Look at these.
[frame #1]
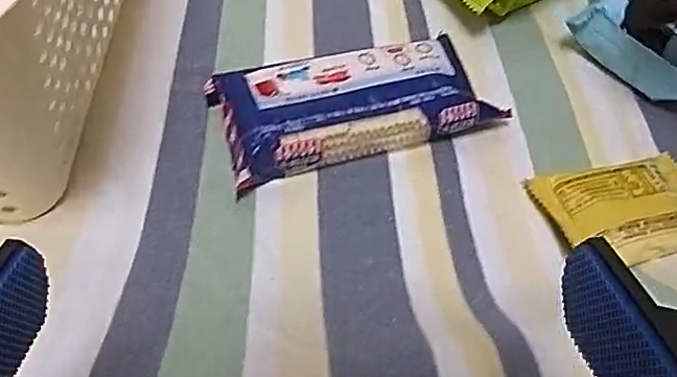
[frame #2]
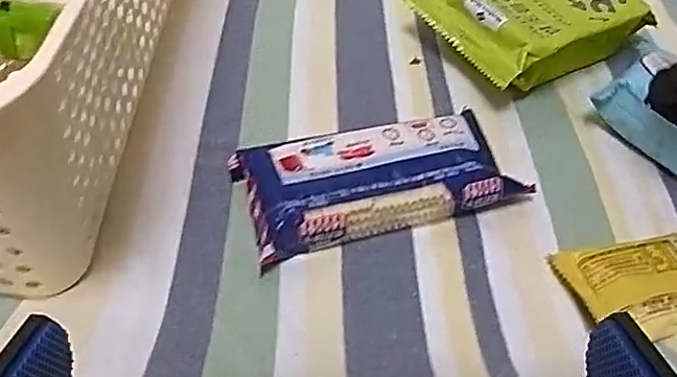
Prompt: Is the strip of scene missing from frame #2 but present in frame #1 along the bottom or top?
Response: Bottom

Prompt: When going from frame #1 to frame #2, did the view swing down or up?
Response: Up

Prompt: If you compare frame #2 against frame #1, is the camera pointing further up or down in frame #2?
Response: Up

